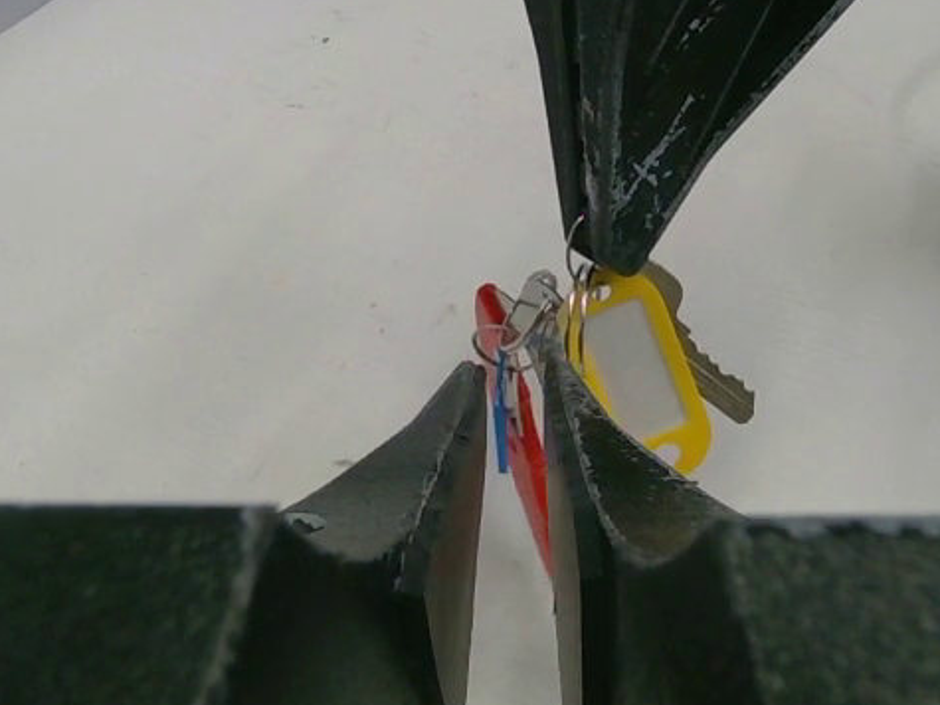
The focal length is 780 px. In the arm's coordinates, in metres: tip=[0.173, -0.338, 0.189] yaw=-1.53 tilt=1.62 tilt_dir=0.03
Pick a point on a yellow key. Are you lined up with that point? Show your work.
Yellow key: at (632, 365)
Where the gripper would land if lowered straight down: (556, 657)
Gap right in the picture ≈ 0.023 m
Gap up in the picture ≈ 0.010 m
Picture right, in the arm's axes = (cos(yaw), sin(yaw)) = (cos(-1.53), sin(-1.53)) = (0.041, -0.999)
Picture up, in the arm's axes = (-sin(yaw), cos(yaw)) = (0.999, 0.041)
Move = gap right × picture right + gap up × picture up = 0.023 × (0.041, -0.999) + 0.010 × (0.999, 0.041) = (0.011, -0.023) m
Goal = tip + move = (0.173, -0.338) + (0.011, -0.023) = (0.184, -0.361) m
Length of the move = √(0.011² + (-0.023)²) = 0.025 m
Lined up (within 0.02 m)? 0.025 ≥ 0.02, so no
